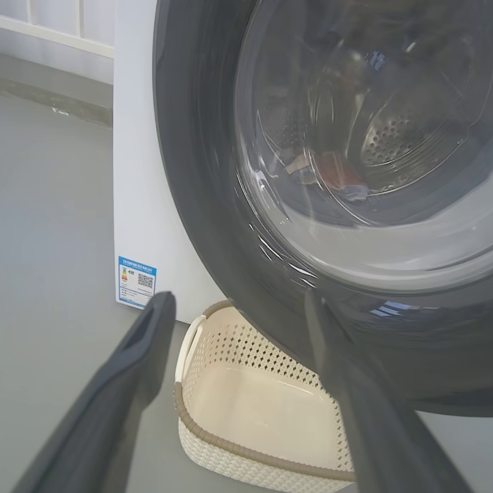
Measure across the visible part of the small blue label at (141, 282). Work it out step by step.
Actual size: about 6.6 cm
Endpoints: (118, 280), (155, 284)
Apparent size = sqrt((155 - 118)^2 + (284 - 280)^2) = 37 px
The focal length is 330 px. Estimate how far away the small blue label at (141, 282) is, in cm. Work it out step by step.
Distance from the camera = focal length * actual size / apparent size = 330 * 6.6 / 37 = 58.9 cm
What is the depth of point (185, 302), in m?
0.566
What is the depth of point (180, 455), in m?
0.438
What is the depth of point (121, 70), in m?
0.377
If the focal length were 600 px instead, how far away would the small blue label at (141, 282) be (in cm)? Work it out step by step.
Distance from the camera = focal length * actual size / apparent size = 600 * 6.6 / 37 = 107.0 cm
